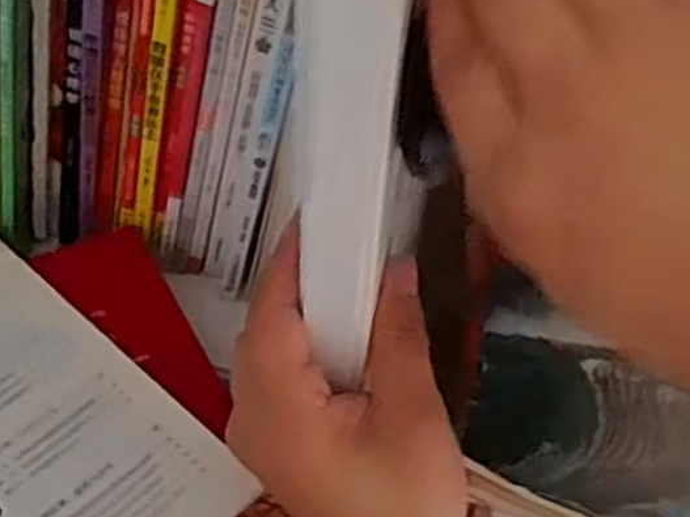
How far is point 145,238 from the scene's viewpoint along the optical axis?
0.491 meters

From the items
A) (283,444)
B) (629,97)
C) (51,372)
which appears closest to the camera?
(629,97)

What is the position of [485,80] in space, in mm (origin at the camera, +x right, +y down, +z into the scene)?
(32, -41, 219)

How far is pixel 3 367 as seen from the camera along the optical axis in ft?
1.362

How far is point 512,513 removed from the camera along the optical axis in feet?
1.106

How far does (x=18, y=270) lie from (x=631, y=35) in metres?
0.334

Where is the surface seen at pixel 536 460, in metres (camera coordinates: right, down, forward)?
(0.071, 0.075, 0.350)

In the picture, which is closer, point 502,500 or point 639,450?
point 502,500

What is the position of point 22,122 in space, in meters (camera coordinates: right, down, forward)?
(-0.158, -0.067, 0.451)

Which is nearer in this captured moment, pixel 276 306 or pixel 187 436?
pixel 276 306

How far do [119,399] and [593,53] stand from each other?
10.87 inches

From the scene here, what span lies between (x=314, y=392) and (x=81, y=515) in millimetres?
141

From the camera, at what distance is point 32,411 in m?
0.400

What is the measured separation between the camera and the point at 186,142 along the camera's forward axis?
1.472ft

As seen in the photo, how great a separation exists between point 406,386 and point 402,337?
0.054ft

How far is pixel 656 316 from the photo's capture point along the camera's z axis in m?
0.198

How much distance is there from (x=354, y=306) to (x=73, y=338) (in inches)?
7.34

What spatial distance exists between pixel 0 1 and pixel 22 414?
0.175 meters

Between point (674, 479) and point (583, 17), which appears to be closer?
point (583, 17)

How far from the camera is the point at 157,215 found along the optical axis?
1.584ft

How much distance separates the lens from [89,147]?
0.472 metres

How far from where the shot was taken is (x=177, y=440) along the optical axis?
0.396m

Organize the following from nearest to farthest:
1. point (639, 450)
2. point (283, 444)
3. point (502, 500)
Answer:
1. point (283, 444)
2. point (502, 500)
3. point (639, 450)
